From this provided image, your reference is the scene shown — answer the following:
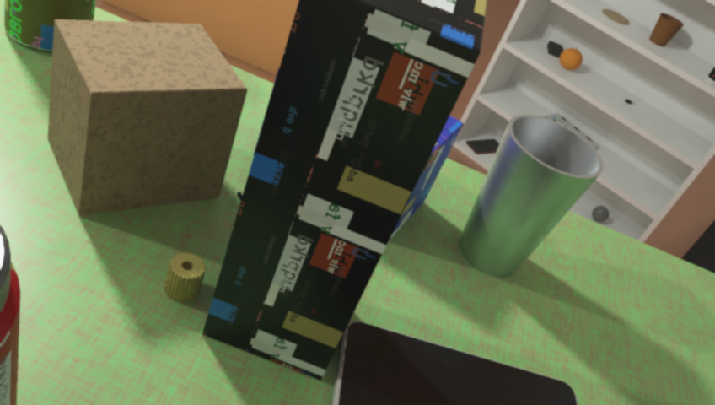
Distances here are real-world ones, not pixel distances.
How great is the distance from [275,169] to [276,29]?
212.9 centimetres

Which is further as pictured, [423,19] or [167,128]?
[167,128]

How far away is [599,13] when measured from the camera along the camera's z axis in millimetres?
2100

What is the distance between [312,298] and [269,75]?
2.16m

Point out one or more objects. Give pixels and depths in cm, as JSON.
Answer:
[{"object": "gear", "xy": [184, 278], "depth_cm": 38.7}]

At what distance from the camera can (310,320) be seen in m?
0.36

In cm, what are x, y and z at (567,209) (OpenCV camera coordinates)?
(14.5, 0.5, 47.3)

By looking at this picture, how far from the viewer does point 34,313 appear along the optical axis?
363mm

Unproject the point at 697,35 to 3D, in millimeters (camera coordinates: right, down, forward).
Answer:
(1033, -505, 2076)

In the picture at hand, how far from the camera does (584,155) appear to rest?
0.49 meters

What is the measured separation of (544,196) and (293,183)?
8.18 inches

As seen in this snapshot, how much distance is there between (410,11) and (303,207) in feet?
0.34

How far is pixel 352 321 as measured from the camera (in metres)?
0.42

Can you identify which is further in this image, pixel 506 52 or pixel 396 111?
pixel 506 52

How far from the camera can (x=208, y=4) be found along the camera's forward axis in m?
2.36

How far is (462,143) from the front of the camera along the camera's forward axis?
2483 millimetres

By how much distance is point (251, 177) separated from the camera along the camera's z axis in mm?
317

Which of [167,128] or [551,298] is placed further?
[551,298]
